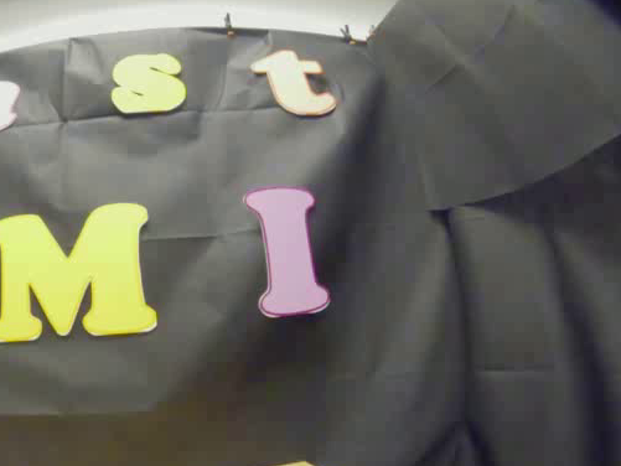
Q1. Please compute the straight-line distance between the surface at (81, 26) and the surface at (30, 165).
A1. ~74.1cm

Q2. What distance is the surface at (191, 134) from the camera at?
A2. ~94.3cm

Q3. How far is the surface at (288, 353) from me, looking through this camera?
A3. ~76.4cm

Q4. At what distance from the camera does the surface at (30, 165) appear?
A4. ~76.4cm

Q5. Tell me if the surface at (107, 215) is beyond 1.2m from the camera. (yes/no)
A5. no

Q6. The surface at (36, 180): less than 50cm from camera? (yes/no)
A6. no

